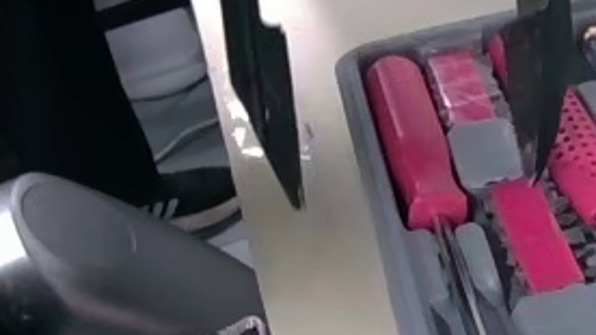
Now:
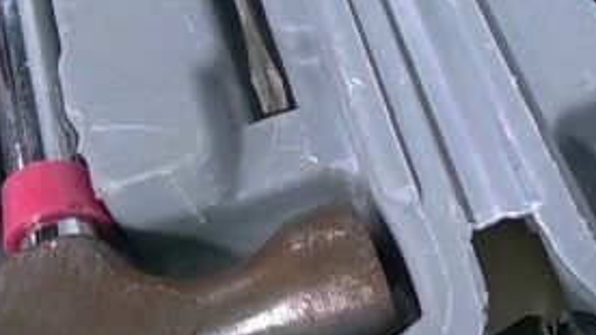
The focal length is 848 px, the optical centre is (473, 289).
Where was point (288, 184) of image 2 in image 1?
out of view
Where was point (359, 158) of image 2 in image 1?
out of view
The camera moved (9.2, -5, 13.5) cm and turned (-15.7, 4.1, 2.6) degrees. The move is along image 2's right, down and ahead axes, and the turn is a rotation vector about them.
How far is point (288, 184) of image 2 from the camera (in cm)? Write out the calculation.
Same point in image 1: out of view, so can't triangulate
Depth ≈ 11.1 cm
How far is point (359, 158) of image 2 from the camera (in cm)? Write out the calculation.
Same point in image 1: out of view, so can't triangulate
Depth ≈ 10.8 cm
